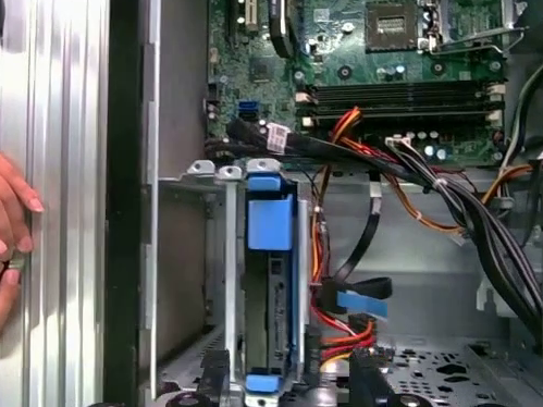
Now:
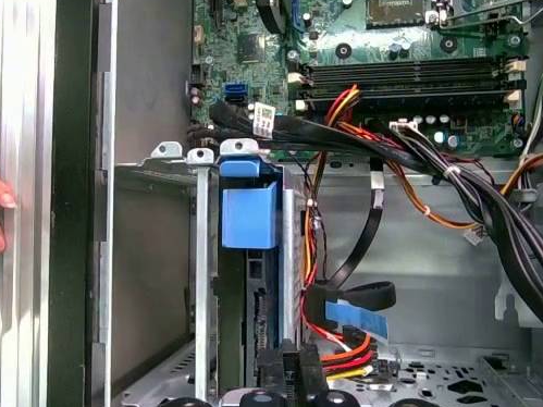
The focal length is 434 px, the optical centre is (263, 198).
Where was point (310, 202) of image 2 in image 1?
[317, 209]
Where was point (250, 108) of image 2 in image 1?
[261, 123]
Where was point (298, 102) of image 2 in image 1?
[305, 119]
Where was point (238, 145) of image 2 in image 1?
[262, 163]
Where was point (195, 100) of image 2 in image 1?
[211, 116]
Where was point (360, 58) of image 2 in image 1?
[360, 79]
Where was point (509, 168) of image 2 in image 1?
[490, 177]
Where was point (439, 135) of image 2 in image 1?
[429, 149]
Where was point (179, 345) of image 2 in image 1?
[198, 335]
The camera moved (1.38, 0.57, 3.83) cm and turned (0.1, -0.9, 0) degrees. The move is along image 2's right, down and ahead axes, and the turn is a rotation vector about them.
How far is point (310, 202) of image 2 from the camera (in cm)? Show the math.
Match in image 1: (317, 209)
Lens distortion: small
Corrected for the turn = (317, 209) rotated by (-0.1, 0.9, 0) degrees = (324, 210)
Parallax in x = 324 − 310 = 14 px
Pixels from centre = 324 − 263 = 61 px
Depth = (focal length × move right − pixels from centre × move ahead) / parallax = (434 × 1.38 − 61 × 3.83) / 14 = (598.92 − 233.63) / 14 = 365.29 / 14 = 26.1 cm
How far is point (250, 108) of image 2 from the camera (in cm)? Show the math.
Match in image 1: (261, 123)
Lens distortion: small
Corrected for the turn = (261, 123) rotated by (-0.1, 0.9, 0) degrees = (268, 124)
Parallax in x = 268 − 250 = 18 px
Pixels from centre = 268 − 263 = 5 px
Depth = (focal length × move right − pixels from centre × move ahead) / parallax = (434 × 1.38 − 5 × 3.83) / 18 = (598.92 − 19.15) / 18 = 579.77 / 18 = 32.2 cm
